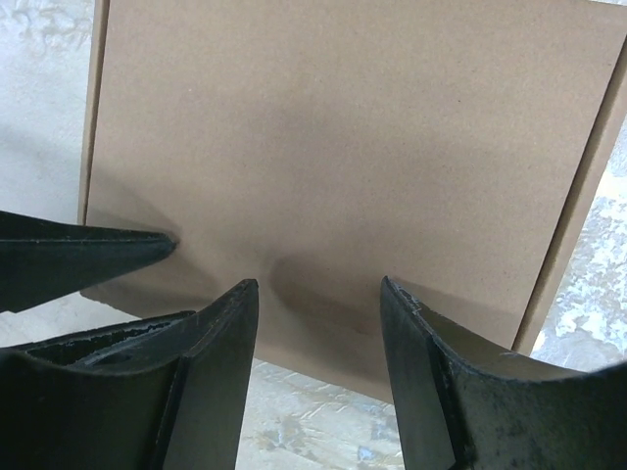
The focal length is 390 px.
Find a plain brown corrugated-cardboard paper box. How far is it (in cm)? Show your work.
Position in the image: (323, 147)
Opposite edges: (83, 199), (591, 199)
Size in pixels = 591 - 83 = 508 px
Actual size ≈ 20.7 cm
Depth = focal length * actual size / size in pixels = 390 * 20.7 / 508 = 15.9 cm
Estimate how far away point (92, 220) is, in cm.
17.6
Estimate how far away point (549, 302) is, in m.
0.14
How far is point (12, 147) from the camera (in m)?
0.22
